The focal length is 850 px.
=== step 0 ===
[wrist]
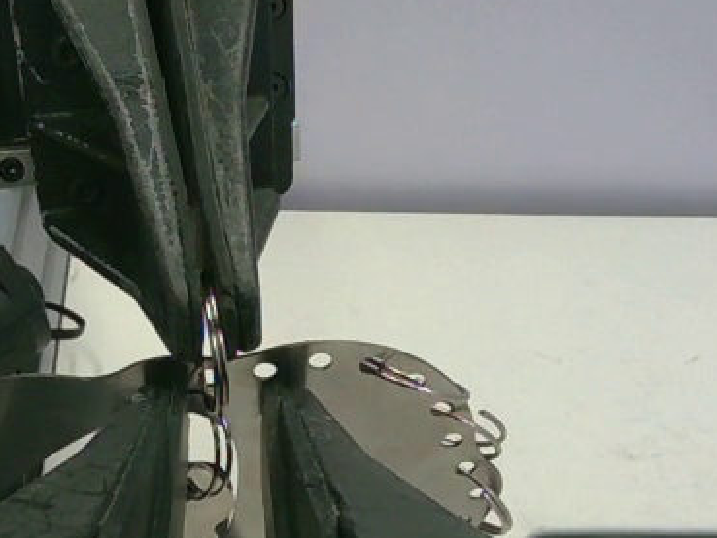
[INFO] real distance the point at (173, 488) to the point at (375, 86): 0.657m.
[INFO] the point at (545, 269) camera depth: 0.790m.
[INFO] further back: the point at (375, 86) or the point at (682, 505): The point at (375, 86).
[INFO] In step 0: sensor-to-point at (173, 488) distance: 0.125m.
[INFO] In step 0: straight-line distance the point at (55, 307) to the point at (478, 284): 0.362m.
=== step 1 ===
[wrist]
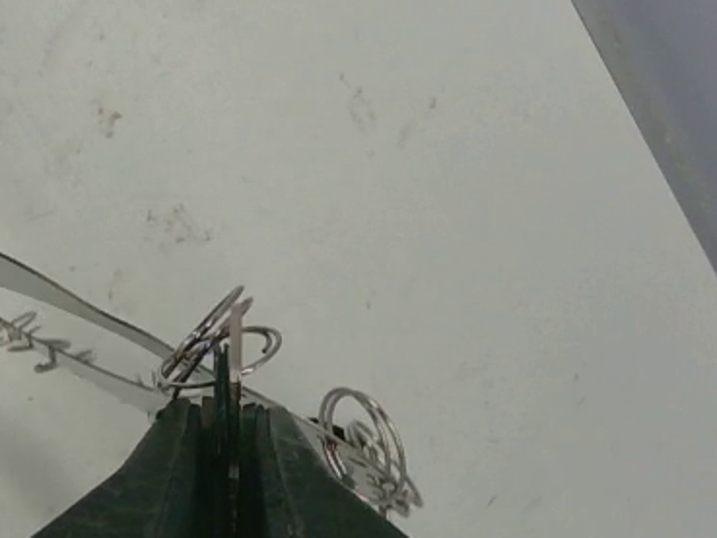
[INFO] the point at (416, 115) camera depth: 0.550m.
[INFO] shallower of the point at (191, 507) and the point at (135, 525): The point at (135, 525).
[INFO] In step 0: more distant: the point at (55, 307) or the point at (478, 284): The point at (478, 284).
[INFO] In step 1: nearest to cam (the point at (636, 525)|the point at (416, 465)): The point at (416, 465).
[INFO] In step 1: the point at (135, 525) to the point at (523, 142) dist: 0.543m.
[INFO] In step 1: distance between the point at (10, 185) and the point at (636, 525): 0.480m.
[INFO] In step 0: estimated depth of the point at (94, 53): 0.140m.
